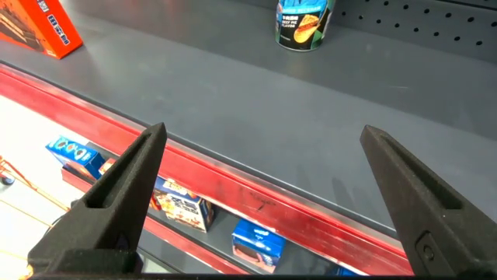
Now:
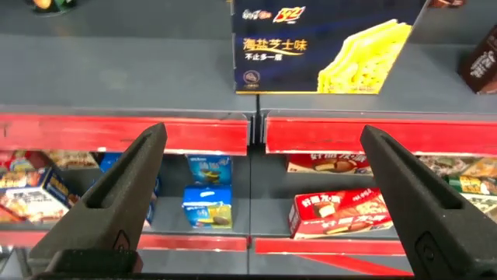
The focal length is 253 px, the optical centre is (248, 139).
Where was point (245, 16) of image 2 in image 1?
out of view
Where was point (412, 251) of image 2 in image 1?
on the gripper
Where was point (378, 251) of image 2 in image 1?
out of view
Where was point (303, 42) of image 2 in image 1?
out of view
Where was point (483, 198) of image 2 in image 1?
out of view
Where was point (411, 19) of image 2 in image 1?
out of view
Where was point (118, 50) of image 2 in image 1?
[375, 123]
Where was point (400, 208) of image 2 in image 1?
on the gripper
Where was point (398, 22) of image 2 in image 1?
out of view
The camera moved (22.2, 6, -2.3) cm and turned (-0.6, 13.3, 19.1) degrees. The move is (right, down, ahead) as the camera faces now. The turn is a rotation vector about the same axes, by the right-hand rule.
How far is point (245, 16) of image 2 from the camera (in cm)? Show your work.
Match in image 1: out of view, so can't triangulate
Estimated depth ~ 18.9 cm
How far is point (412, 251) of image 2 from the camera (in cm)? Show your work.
Match in image 1: it moves with the camera, so can't triangulate
Estimated depth ~ 8.6 cm
